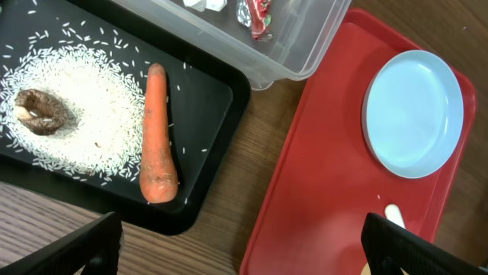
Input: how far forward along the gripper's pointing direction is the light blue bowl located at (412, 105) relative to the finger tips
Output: 0.290m
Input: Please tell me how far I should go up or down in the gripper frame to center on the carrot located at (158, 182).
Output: Down 0.076m
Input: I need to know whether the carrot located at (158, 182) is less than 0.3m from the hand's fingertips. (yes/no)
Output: Yes
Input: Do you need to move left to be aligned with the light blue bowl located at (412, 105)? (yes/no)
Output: No
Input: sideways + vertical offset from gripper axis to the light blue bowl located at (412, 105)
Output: Right 0.259m, down 0.049m
